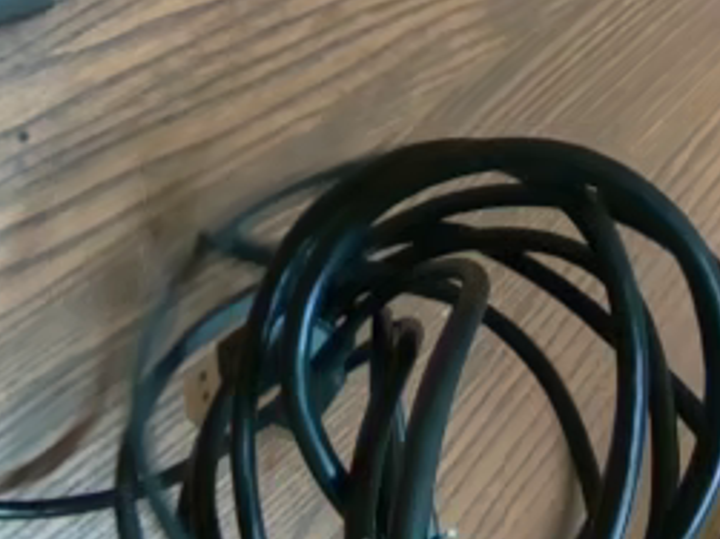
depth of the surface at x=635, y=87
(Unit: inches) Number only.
16.7
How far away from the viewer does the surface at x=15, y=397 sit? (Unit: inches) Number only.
9.7
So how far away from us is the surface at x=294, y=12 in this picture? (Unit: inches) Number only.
11.8
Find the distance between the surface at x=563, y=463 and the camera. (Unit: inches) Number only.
15.7
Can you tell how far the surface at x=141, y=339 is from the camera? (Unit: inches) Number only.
10.6
